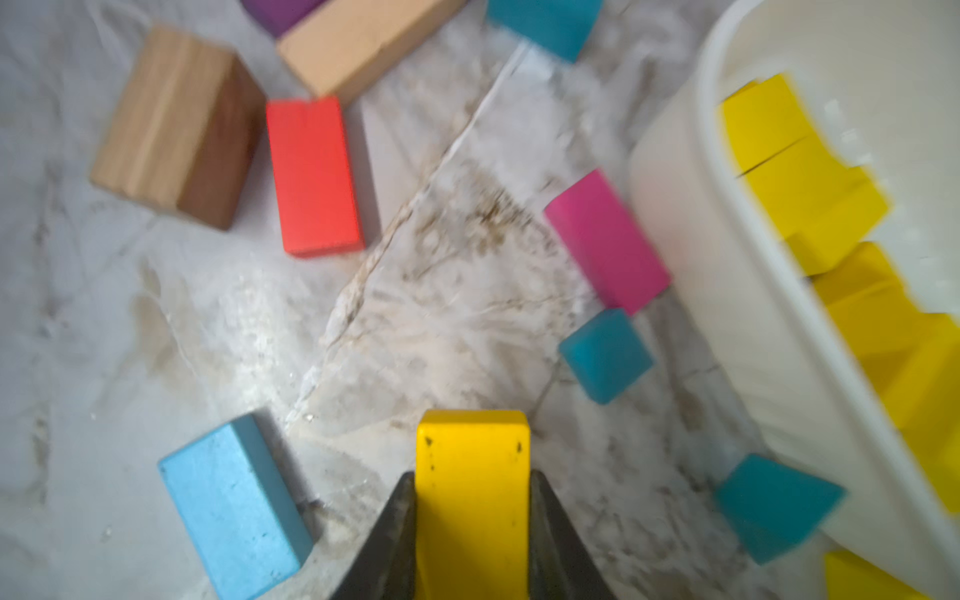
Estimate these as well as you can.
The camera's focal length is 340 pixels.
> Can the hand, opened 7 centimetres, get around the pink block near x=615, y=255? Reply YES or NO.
YES.
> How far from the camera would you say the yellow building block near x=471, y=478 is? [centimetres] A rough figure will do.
About 8 centimetres.
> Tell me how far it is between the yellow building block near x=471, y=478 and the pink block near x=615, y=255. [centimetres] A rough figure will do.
About 11 centimetres.
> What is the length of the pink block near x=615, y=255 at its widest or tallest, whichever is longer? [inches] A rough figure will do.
About 2 inches.
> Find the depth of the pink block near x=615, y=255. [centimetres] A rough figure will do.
About 15 centimetres.
